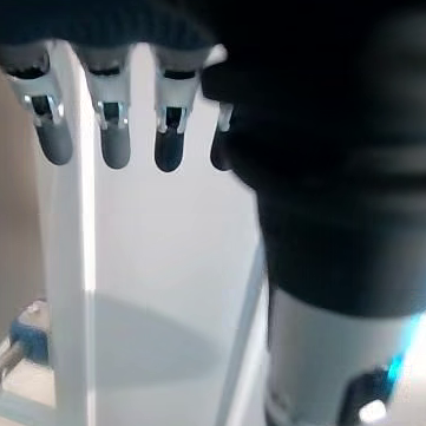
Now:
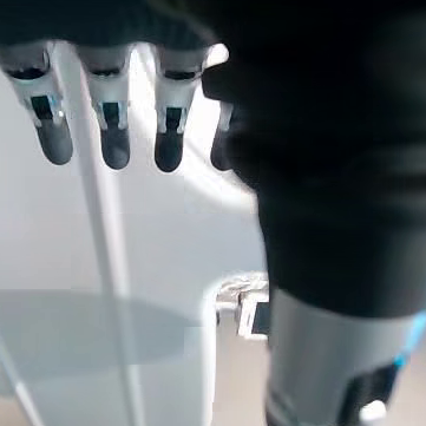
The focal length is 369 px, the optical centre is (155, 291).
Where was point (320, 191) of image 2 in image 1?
on the gripper
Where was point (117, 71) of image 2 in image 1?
on the gripper
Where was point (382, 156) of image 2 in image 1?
on the gripper
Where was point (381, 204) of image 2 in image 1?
on the gripper
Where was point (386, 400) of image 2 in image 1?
on the gripper
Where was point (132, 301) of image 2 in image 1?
hidden
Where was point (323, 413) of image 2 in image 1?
on the gripper
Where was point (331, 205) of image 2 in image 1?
on the gripper
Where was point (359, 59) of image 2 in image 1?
on the gripper
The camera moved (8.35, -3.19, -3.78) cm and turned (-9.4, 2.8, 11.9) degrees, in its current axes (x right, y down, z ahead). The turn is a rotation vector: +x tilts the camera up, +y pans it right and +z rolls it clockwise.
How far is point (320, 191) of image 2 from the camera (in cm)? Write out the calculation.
Match in image 1: it moves with the camera, so can't triangulate
Depth ~ 5.7 cm
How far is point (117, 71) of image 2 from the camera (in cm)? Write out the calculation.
Match in image 1: it moves with the camera, so can't triangulate
Depth ~ 12.0 cm
